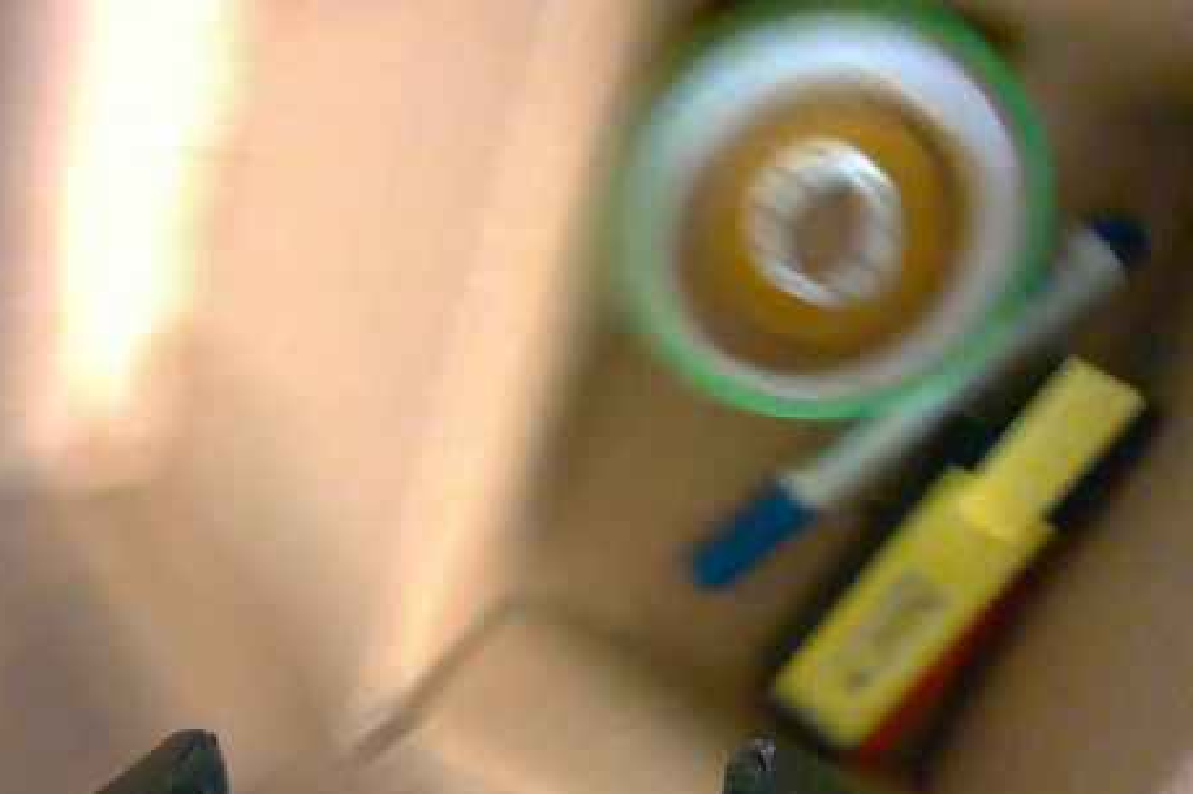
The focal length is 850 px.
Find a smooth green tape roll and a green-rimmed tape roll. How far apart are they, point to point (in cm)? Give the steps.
Smooth green tape roll: pixel (644, 217), depth ~ 20.0 cm
Green-rimmed tape roll: pixel (782, 50), depth ~ 19.3 cm
Difference across the image ~ 4.8 cm
Depth difference = 20.0 - 19.3 = 0.7 cm
Straight-line distance = sqrt(difference across the image**2 + depth difference**2) = sqrt(4.8**2 + 0.7**2) = 4.9 cm
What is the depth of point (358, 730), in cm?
19.5
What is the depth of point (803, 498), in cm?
23.6
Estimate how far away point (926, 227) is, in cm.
21.0
